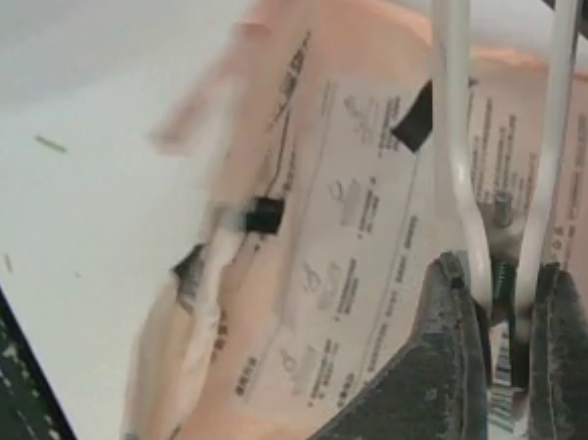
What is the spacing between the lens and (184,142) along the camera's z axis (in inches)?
18.84

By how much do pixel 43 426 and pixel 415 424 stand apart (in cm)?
37.5

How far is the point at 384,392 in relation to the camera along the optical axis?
0.307ft

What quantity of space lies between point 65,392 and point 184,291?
73 millimetres

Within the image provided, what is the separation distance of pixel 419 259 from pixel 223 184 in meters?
0.105

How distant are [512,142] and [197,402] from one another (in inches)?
7.80

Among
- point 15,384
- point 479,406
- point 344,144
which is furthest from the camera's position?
point 344,144

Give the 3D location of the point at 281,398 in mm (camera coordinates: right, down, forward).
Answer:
(-3, 85, 435)

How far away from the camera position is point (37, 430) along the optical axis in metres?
0.431

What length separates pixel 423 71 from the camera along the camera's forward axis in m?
0.475

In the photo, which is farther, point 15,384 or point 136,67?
point 136,67

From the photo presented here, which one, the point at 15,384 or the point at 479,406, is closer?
the point at 479,406

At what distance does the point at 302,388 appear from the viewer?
43.7cm

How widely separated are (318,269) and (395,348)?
61 mm

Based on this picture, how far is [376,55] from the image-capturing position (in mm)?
486

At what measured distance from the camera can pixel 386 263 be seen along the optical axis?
1.501 ft

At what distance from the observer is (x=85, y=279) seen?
1.491 ft

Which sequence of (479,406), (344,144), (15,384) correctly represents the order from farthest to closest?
1. (344,144)
2. (15,384)
3. (479,406)

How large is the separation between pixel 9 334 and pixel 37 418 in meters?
0.042

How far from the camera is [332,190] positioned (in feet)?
1.545

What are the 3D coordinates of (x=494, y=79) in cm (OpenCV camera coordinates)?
(10.8, -7.6, 46.3)

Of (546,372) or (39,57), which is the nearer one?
(546,372)

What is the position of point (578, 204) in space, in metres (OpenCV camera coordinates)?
(0.145, -0.007, 0.430)
